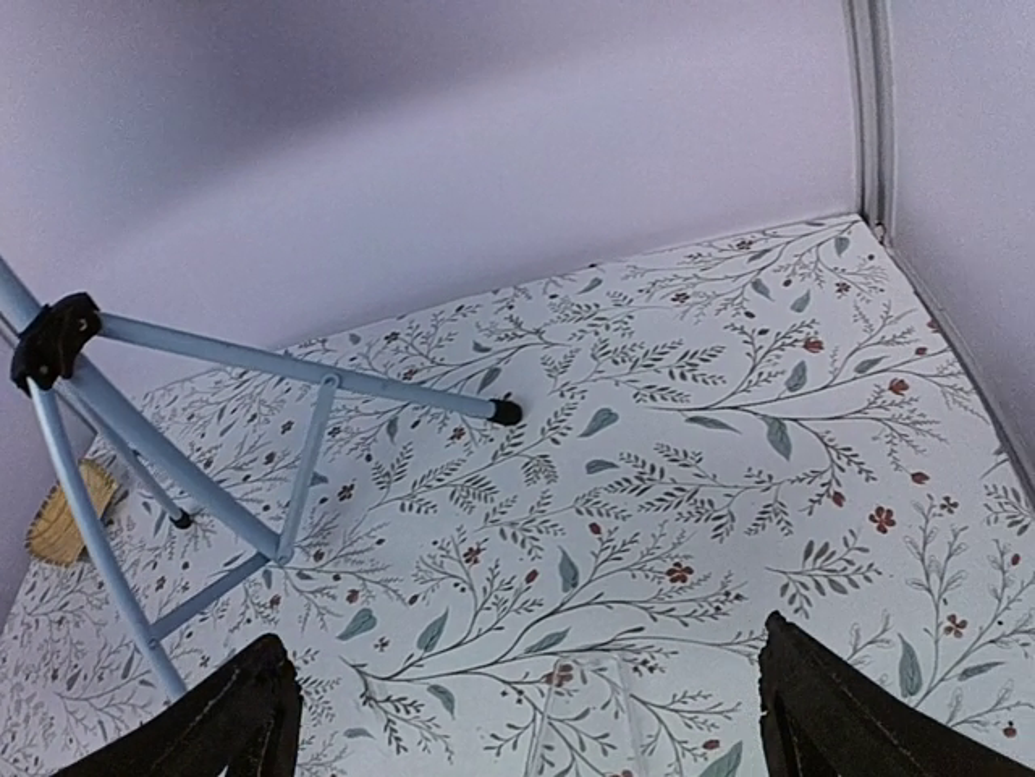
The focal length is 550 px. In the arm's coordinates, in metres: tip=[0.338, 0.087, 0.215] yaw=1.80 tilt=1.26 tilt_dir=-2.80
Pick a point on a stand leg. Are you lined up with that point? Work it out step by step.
Stand leg: at (62, 457)
Going straight down, the gripper lands at: (664, 762)
Error right in the image ≈ -0.241 m
Error up in the image ≈ 0.097 m
Image right, in the arm's axes = (cos(yaw), sin(yaw)) = (cos(1.80), sin(1.80)) = (-0.227, 0.974)
Image up, in the arm's axes = (-sin(yaw), cos(yaw)) = (-0.974, -0.227)
Move = error right × image right + error up × image up = -0.241 × (-0.227, 0.974) + 0.097 × (-0.974, -0.227) = (-0.040, -0.257) m
Goal = tip + move = (0.338, 0.087) + (-0.040, -0.257) = (0.298, -0.170) m
Length of the move = √((-0.040)² + (-0.257)²) = 0.260 m
Lined up (within 0.02 m)? 0.260 ≥ 0.02, so no
